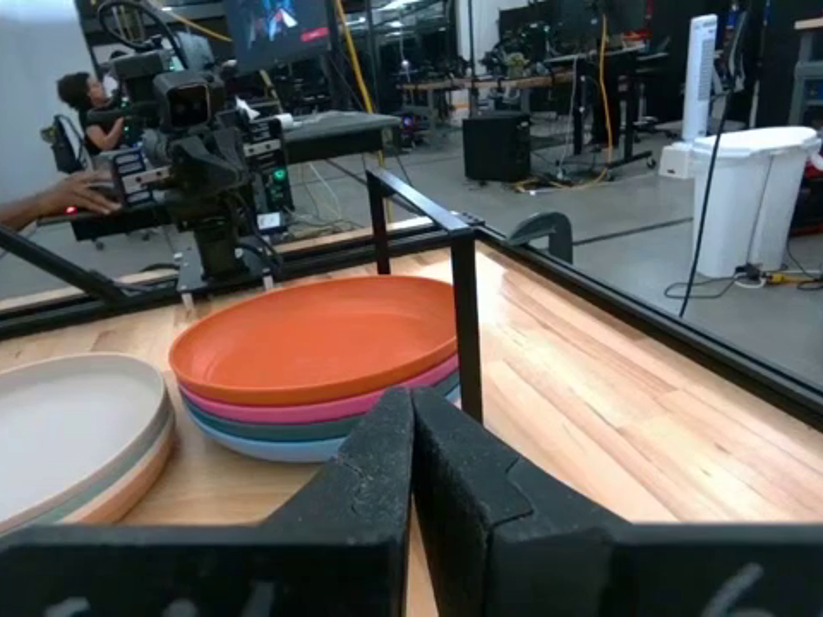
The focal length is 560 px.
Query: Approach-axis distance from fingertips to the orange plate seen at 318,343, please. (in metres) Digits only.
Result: 0.286
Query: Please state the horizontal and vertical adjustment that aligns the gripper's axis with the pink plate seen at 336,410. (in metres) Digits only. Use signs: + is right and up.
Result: (-0.023, -0.089)
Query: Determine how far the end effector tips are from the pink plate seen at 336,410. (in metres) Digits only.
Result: 0.174
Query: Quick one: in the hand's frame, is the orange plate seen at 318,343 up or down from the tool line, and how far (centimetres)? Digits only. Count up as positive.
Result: -11.4
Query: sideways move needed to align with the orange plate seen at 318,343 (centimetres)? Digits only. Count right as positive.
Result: -4.4
